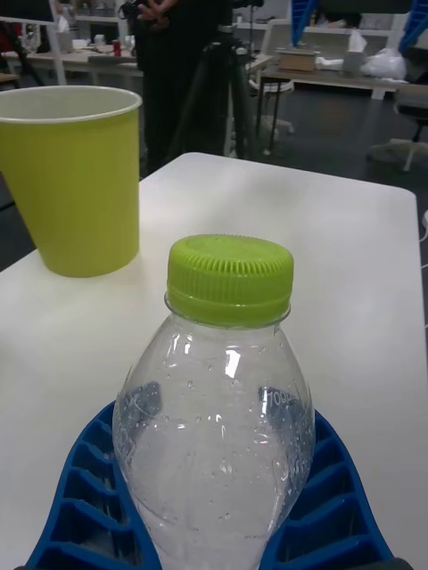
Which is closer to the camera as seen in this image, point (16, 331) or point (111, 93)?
point (16, 331)

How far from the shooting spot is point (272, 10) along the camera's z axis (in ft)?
16.902

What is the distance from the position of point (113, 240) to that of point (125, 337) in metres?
0.153

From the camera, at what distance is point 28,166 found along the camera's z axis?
404mm

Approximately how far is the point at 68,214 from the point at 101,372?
0.685 feet

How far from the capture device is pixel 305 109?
15.648 feet

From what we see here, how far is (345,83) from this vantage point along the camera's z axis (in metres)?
2.293

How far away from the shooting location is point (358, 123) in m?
4.243

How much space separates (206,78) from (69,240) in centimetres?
111.2

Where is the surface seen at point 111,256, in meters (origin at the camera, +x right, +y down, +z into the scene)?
(-0.151, -0.045, 0.528)

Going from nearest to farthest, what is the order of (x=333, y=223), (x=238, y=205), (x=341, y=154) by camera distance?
(x=333, y=223), (x=238, y=205), (x=341, y=154)

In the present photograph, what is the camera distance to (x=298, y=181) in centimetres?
84.9

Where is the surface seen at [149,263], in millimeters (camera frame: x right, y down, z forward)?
(-102, -38, 566)

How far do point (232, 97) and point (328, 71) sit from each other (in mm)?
1559

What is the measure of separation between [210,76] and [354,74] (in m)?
1.546

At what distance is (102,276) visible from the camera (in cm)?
53.5

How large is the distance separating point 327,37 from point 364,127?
2077mm

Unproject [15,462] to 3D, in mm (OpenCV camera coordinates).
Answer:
(-179, 161, 316)

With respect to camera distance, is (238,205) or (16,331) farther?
(238,205)

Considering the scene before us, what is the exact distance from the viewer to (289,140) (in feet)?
12.039

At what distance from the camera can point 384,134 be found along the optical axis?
3.858 m

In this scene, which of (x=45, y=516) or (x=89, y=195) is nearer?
(x=45, y=516)

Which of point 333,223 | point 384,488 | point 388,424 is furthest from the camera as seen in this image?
point 333,223
